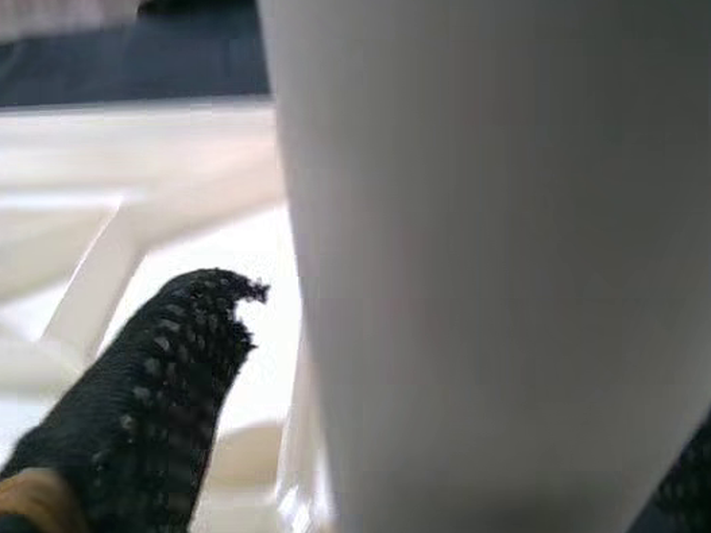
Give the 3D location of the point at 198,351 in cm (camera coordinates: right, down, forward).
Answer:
(-2.2, 1.2, 7.7)

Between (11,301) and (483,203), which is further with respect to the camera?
(11,301)

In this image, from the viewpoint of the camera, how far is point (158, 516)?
6.4 cm

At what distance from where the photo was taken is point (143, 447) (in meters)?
0.06

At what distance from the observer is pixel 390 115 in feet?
0.20

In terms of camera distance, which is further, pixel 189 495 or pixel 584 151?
pixel 189 495

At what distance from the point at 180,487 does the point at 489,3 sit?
6.4 cm

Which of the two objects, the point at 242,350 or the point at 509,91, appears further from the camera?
the point at 242,350

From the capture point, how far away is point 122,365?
6.6 centimetres

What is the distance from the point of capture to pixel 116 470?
0.190ft

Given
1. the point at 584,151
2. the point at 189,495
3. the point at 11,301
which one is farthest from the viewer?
the point at 11,301

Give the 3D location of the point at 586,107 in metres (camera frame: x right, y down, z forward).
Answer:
(0.021, -0.014, 0.049)

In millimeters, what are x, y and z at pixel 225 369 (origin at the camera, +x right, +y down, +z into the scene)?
(-20, 16, 85)

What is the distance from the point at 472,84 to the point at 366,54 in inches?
0.50

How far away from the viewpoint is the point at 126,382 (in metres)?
0.06

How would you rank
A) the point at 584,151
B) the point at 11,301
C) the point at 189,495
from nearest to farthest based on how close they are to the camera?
the point at 584,151 → the point at 189,495 → the point at 11,301

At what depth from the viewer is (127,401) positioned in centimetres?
6.2

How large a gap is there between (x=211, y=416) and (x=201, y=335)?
0.038 feet

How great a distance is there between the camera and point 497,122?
0.05m

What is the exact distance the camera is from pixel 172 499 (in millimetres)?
67
